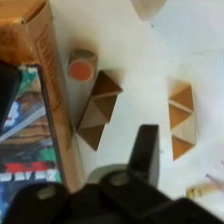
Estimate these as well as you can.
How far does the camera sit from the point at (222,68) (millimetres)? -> The depth is 325 millimeters.
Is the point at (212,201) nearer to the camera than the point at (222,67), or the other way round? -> The point at (222,67), it seems.
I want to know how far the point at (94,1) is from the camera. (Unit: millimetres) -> Roughly 308 millimeters from the viewpoint.
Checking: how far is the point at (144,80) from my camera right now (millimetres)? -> Looks like 336 millimeters.
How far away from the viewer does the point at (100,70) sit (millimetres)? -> It's 336 millimeters away.
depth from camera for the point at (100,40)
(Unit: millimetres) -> It's roughly 323 millimeters from the lens.
